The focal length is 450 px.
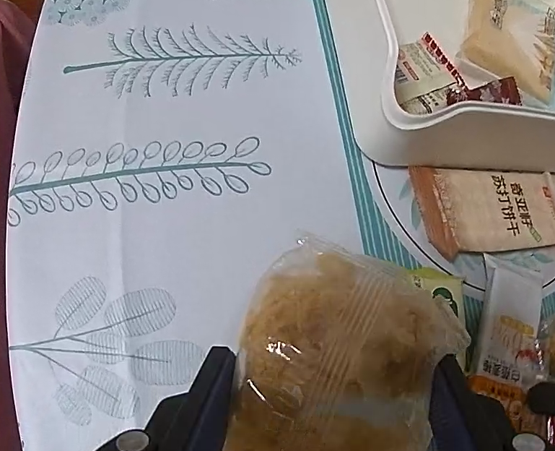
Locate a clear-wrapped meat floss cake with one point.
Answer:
[327,400]

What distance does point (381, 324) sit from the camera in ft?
0.390

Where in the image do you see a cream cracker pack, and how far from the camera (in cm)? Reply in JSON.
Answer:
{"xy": [507, 38], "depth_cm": 31.0}

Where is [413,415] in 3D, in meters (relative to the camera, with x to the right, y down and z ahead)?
(0.037, 0.052, 0.110)

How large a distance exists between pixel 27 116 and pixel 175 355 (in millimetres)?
175

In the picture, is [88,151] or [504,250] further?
[504,250]

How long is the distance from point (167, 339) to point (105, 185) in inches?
3.65

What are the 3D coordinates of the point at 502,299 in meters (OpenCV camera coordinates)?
(0.134, 0.044, 0.239)

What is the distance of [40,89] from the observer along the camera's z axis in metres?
0.253

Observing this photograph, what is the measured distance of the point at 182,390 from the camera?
210 millimetres

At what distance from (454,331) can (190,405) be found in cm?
7.9

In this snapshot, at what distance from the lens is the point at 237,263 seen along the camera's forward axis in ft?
0.781

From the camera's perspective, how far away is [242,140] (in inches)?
10.38

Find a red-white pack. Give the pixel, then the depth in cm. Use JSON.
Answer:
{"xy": [421, 74], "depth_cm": 28.8}

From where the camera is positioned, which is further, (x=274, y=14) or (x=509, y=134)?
(x=274, y=14)

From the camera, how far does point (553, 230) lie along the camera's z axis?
26.8cm

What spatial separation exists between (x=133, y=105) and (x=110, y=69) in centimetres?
3.5

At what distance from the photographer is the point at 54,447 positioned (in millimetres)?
187

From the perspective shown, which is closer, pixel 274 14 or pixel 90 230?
pixel 90 230

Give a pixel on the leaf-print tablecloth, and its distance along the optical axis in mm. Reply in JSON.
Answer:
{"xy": [154, 161], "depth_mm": 249}
